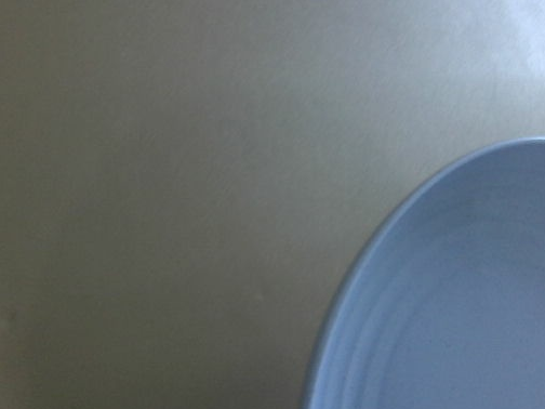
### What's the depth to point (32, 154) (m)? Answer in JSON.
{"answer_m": 0.179}

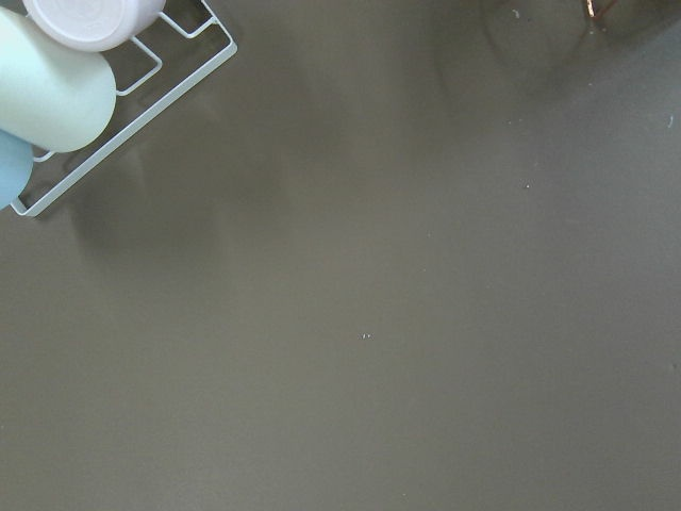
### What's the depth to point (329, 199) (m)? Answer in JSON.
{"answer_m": 0.400}

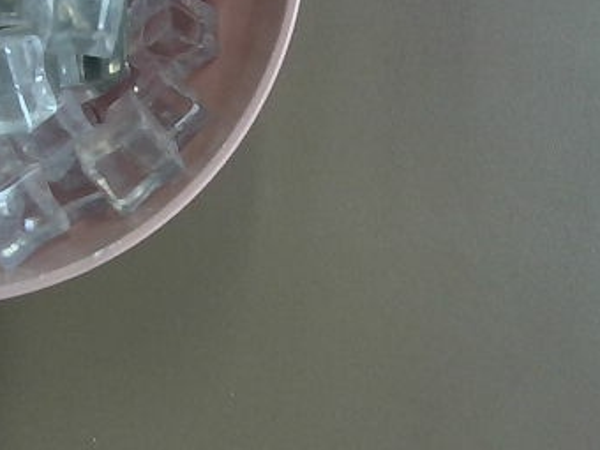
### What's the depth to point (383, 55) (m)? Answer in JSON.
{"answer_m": 0.317}

